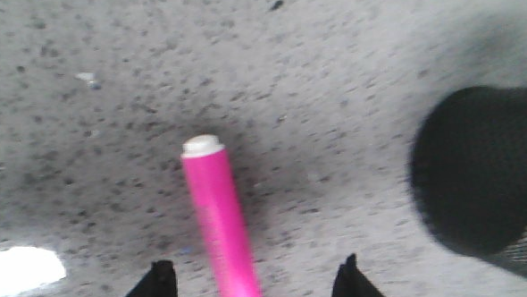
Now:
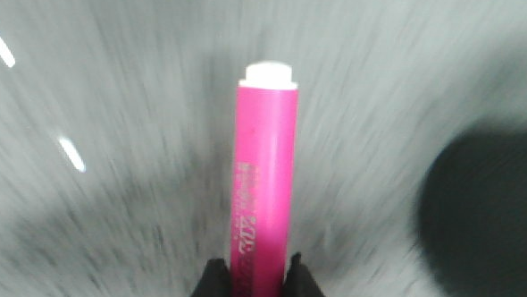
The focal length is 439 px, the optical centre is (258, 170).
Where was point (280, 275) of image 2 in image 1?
on the gripper
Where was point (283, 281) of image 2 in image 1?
on the gripper
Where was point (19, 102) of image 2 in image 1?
[29, 14]
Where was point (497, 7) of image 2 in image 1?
out of view
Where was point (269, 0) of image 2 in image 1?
out of view
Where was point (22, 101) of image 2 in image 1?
[33, 13]
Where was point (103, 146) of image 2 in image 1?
[120, 69]
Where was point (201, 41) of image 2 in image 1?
out of view
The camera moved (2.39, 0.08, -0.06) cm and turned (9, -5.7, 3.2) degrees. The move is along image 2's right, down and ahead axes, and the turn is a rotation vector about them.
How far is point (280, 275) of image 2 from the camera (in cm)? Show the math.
Same point in image 1: it moves with the camera, so can't triangulate
Depth ≈ 10.7 cm
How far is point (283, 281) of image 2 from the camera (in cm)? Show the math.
Same point in image 1: it moves with the camera, so can't triangulate
Depth ≈ 11.0 cm
